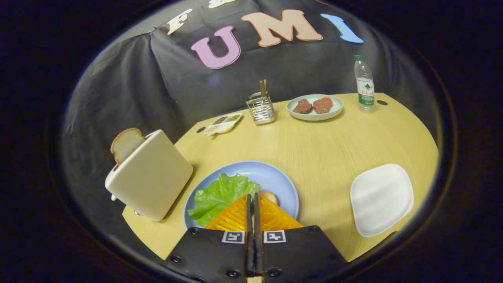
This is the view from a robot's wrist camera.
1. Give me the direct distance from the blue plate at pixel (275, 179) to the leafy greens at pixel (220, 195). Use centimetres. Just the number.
9.9
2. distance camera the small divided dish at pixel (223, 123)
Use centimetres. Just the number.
57.4
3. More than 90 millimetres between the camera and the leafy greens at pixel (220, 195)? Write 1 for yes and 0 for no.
1
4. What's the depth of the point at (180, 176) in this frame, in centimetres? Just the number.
28.9
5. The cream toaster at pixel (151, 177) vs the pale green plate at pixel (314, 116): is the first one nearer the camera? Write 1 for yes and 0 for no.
1
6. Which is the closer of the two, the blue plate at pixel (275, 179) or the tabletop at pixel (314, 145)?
blue plate
